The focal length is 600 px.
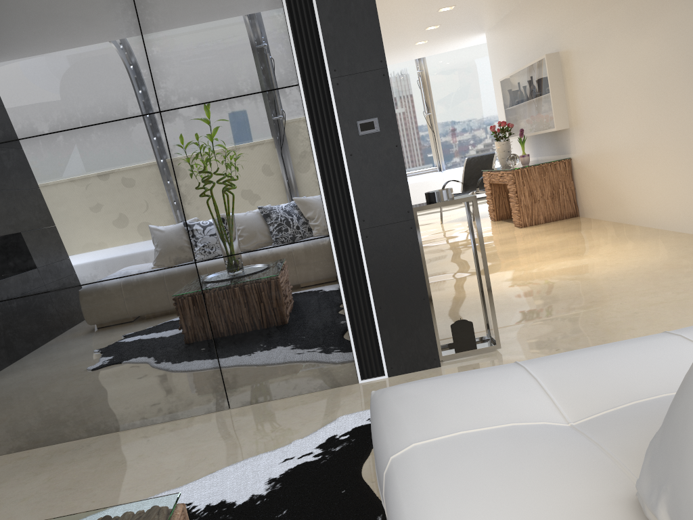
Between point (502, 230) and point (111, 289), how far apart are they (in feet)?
18.6

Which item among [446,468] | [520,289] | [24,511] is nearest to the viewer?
[446,468]

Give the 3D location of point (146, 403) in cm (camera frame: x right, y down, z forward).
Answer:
(-107, 76, 320)

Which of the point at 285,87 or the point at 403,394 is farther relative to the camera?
the point at 285,87

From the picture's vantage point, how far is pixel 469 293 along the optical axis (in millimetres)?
3244

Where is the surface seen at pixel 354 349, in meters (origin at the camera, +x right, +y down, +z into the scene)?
(0.05, 0.48, 3.21)

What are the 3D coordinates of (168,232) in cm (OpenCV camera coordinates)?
(-91, -14, 309)

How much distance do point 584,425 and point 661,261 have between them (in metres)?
3.69

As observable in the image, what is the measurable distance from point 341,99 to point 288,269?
2.99ft

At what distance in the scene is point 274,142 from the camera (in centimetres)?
304

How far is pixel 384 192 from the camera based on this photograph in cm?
310

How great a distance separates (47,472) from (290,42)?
2415 mm

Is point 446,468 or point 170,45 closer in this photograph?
point 446,468

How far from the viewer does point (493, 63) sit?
9.83 metres

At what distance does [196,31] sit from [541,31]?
5.99 metres

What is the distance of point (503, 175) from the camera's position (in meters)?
7.87

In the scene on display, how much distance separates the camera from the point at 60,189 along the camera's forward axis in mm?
3034

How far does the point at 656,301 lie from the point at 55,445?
11.6 ft

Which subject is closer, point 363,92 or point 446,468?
point 446,468

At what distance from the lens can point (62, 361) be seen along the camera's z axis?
315 centimetres

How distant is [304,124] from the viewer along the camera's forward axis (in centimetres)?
304

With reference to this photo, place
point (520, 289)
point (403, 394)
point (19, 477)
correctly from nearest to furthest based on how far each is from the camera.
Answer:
point (403, 394), point (19, 477), point (520, 289)

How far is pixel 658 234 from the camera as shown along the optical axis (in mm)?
5567
